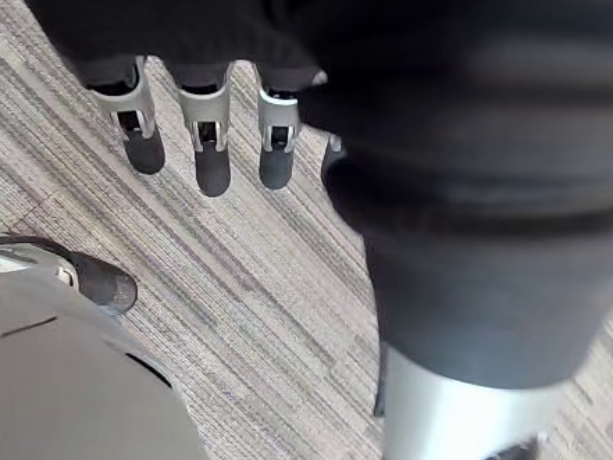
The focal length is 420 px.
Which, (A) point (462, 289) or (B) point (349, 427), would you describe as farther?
(B) point (349, 427)

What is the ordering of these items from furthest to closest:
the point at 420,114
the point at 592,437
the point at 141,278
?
the point at 592,437
the point at 141,278
the point at 420,114

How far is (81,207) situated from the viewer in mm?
517

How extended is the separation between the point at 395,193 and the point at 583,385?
0.953 meters

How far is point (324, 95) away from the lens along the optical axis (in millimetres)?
69

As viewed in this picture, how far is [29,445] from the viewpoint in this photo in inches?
3.61

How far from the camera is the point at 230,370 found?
58.3 centimetres

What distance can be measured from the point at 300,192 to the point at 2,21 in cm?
44.6

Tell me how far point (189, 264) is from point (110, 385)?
44.0 cm

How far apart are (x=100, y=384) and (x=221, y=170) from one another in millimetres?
111

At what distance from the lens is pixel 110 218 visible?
20.87 inches

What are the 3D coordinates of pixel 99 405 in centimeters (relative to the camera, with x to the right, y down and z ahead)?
(-6.3, 5.4, 12.2)

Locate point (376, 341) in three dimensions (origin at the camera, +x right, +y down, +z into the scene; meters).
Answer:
(0.106, 0.175, 0.667)

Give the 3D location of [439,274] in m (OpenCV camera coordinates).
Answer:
(0.021, 0.007, 0.069)

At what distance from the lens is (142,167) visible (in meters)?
0.183

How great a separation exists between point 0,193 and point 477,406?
58.0 centimetres

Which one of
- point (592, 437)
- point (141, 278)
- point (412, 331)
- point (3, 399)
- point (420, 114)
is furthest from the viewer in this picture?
point (592, 437)

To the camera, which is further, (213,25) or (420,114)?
(213,25)

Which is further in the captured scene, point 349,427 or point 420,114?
point 349,427

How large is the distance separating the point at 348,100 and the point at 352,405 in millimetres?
655

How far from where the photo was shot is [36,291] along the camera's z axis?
0.199 metres

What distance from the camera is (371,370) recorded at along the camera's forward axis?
2.176 feet

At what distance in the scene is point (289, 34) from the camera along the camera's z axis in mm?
71
